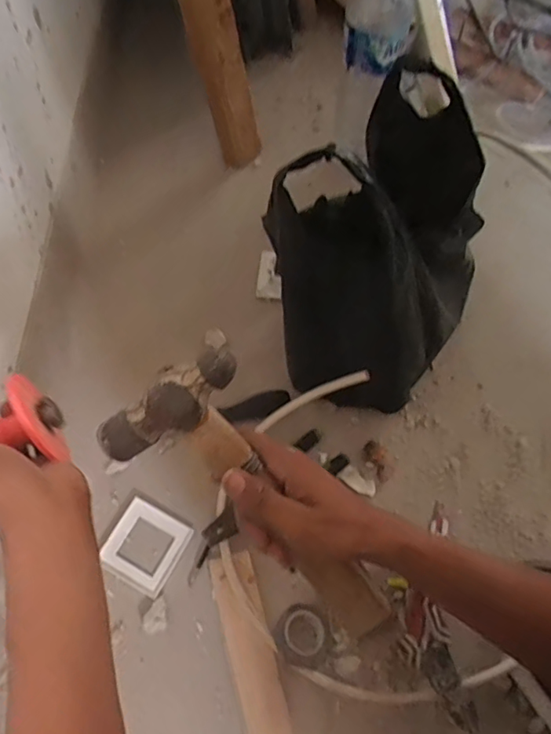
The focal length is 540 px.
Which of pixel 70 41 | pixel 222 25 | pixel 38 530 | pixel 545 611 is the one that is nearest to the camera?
pixel 38 530

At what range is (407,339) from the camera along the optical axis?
22.95 inches

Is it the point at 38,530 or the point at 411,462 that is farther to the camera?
the point at 411,462

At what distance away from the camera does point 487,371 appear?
2.393ft

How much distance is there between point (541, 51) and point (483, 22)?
0.425 ft

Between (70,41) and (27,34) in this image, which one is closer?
(27,34)

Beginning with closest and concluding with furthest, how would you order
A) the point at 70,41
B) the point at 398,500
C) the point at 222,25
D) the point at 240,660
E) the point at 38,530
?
the point at 38,530
the point at 240,660
the point at 398,500
the point at 222,25
the point at 70,41

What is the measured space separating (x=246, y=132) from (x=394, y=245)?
485 mm

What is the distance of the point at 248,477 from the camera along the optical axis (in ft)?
1.239

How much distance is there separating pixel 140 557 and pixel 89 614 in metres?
0.334

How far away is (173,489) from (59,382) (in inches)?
8.89

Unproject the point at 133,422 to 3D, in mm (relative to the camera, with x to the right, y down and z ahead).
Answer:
(-98, 38, 366)

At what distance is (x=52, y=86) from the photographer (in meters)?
0.749

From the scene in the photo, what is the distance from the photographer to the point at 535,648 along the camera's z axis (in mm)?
394

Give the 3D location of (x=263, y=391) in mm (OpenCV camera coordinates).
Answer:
(-17, 34, 743)

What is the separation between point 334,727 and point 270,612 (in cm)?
12.8

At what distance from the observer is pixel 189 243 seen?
0.876m

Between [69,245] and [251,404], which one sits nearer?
[251,404]

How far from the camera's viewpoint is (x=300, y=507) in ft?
1.232

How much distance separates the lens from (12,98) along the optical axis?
642 millimetres

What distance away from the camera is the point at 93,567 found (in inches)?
13.05

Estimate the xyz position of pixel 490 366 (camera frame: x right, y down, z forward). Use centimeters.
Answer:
(29.3, -0.1, 72.9)
